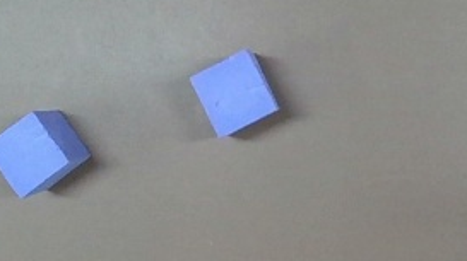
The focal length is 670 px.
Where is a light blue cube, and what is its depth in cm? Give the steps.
Location: (40, 147)
Opposite edges: (3, 176), (71, 127)
Apparent span = √((71 − 3)² + (176 − 127)²) = 84 px
Actual span ≈ 7.7 cm
Depth = focal length × actual span ÷ apparent span = 670 × 7.7 ÷ 84 = 61.4 cm
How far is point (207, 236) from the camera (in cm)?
67.1
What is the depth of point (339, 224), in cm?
66.6
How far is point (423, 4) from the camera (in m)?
0.644
